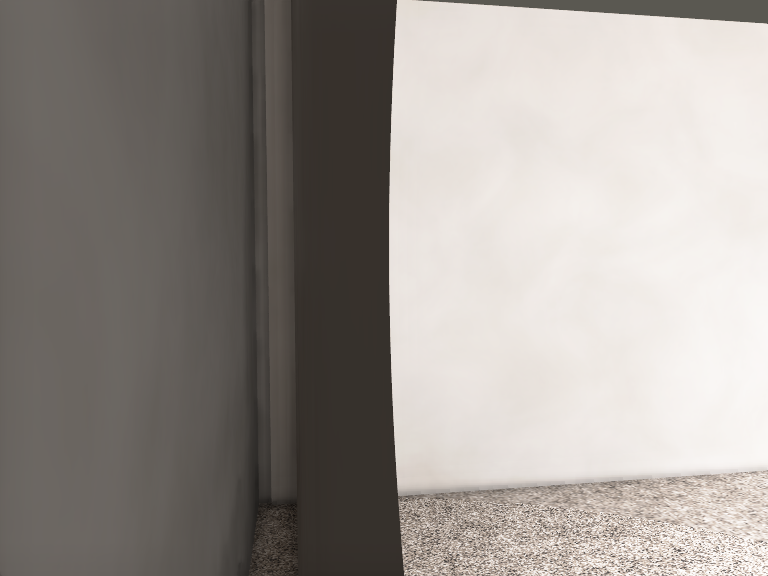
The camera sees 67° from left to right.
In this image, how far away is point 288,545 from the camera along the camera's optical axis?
1564 millimetres

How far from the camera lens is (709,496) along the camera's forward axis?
1.874 meters

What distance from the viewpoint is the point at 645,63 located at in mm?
1970

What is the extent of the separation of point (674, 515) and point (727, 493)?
11.96 inches

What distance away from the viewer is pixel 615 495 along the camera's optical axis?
1887 millimetres

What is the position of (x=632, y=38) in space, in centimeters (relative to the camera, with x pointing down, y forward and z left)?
(-84.7, 195.9, -84.4)

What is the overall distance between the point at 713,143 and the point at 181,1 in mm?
1966

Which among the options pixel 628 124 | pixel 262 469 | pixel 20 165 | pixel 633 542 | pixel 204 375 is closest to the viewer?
pixel 20 165

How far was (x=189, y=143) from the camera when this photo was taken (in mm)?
668

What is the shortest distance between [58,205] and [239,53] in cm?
117.3

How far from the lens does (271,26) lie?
1.774 m

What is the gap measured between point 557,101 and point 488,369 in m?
0.924

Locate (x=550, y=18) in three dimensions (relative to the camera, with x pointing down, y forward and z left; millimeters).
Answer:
(-893, 1912, -551)

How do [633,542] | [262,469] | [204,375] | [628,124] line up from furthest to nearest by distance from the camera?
[628,124], [262,469], [633,542], [204,375]

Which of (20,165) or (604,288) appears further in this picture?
(604,288)

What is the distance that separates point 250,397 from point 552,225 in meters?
1.124

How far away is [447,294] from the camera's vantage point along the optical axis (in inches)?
74.53

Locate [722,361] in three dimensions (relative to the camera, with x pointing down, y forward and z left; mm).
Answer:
(262, 2060, -1208)

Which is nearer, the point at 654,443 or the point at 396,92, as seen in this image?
the point at 396,92

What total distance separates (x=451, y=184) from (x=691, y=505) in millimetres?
1262

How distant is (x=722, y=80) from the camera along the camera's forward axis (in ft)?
6.620

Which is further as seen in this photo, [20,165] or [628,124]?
[628,124]

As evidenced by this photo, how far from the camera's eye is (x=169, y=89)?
562 millimetres
